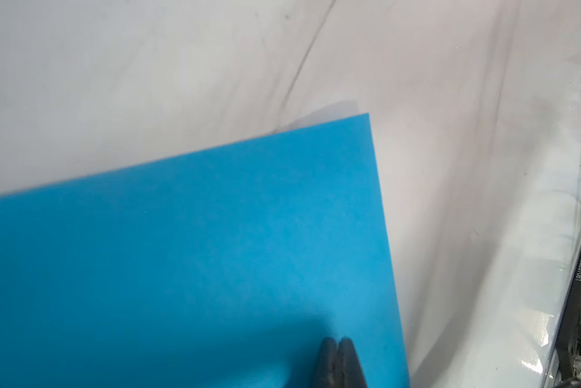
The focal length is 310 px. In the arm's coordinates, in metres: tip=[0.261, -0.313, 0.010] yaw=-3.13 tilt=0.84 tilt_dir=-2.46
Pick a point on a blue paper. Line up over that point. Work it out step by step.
Blue paper: pixel (146, 294)
Going straight down, the gripper lands at: (324, 354)
Offset right in the image: about -0.050 m
Offset up in the image: about 0.029 m
Image right, in the arm's axes = (cos(yaw), sin(yaw)) = (cos(-3.13), sin(-3.13)) = (-1.000, -0.012)
Image up, in the arm's axes = (-sin(yaw), cos(yaw)) = (0.012, -1.000)
Move = offset right * image right + offset up * image up = -0.050 * (-1.000, -0.012) + 0.029 * (0.012, -1.000) = (0.050, -0.028) m
Target = tip + move = (0.261, -0.313) + (0.050, -0.028) = (0.311, -0.341) m
Distance to move = sqrt(0.050^2 + (-0.028)^2) = 0.057 m
Already lined up (within 0.02 m)? 0.057 >= 0.02, so no
